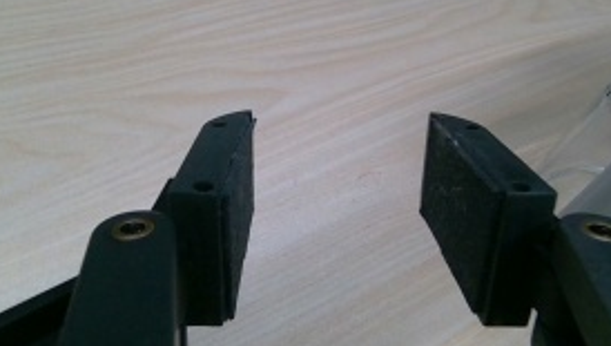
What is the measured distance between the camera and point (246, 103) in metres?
0.223

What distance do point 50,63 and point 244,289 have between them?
0.137 metres

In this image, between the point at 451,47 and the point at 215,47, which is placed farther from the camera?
the point at 451,47

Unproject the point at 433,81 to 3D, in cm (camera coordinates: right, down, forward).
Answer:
(7.0, -5.0, 26.2)

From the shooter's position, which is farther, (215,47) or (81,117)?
(215,47)

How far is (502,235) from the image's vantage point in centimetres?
8.1

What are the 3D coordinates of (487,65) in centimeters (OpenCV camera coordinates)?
(10.8, -6.4, 28.3)

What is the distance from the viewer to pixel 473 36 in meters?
0.300

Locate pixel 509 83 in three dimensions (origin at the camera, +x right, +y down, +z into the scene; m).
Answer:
(0.117, -0.051, 0.275)

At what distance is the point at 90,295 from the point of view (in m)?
0.061

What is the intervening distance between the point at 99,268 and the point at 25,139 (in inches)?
5.82

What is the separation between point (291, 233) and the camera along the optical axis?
0.185 m

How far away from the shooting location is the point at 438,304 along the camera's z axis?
0.179 meters

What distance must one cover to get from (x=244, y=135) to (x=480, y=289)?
0.178 feet

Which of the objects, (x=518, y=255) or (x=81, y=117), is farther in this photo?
(x=81, y=117)

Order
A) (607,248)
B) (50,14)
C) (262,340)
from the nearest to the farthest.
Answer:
(607,248), (262,340), (50,14)

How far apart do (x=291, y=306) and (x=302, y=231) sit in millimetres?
31

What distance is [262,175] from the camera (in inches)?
7.85

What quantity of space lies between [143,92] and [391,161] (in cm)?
11.5

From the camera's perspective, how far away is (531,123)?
25.7cm

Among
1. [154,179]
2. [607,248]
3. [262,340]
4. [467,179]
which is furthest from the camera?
[154,179]

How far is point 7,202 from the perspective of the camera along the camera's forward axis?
0.170 m
